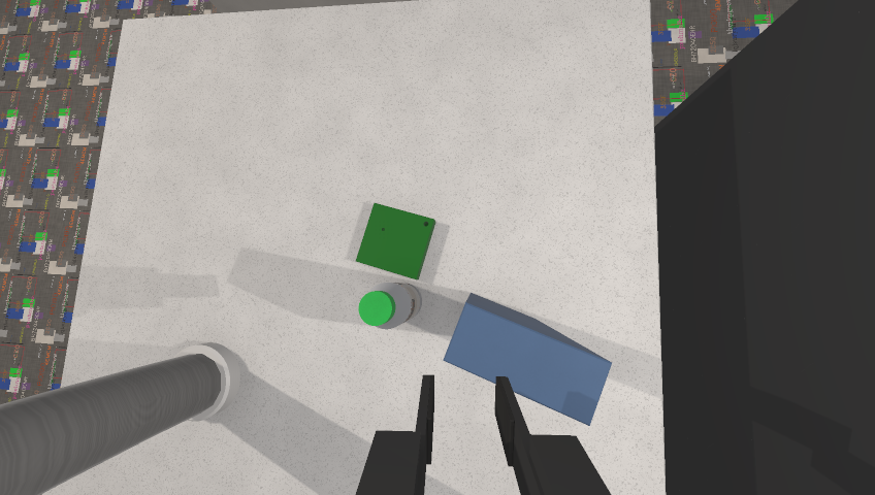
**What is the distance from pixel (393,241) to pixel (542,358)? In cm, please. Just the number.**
25

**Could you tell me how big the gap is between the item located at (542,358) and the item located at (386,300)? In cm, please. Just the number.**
5

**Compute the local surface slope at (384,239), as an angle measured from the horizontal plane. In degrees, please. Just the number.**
0

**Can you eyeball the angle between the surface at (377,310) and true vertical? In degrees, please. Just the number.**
90

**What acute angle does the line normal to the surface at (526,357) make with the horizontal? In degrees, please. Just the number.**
90

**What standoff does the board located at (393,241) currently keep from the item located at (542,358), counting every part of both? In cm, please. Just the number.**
6

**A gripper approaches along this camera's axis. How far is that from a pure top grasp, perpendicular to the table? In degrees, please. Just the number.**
10

